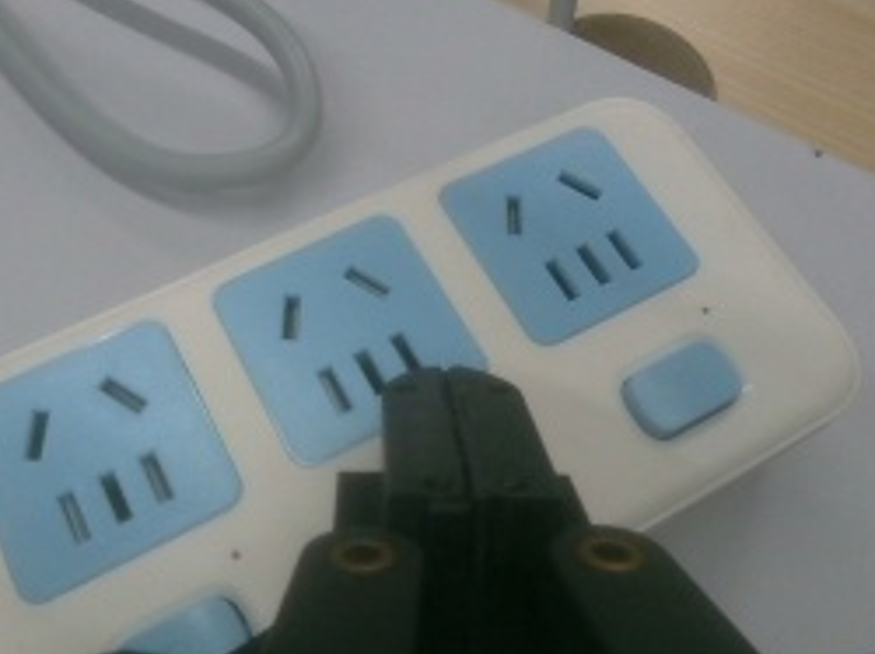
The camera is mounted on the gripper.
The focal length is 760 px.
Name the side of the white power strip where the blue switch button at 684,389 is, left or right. Right.
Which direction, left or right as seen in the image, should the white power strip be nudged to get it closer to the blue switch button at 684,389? Right.
